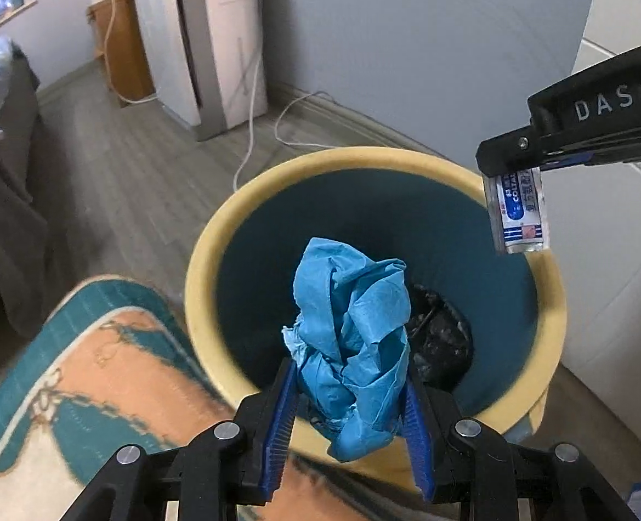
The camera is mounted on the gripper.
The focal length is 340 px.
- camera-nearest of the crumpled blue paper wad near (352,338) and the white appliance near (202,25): The crumpled blue paper wad.
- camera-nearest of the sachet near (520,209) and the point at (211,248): The sachet near (520,209).
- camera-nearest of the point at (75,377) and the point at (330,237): The point at (75,377).
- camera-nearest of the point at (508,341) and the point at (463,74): The point at (508,341).
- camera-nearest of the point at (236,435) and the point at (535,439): The point at (236,435).
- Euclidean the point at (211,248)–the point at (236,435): 17.1 cm.
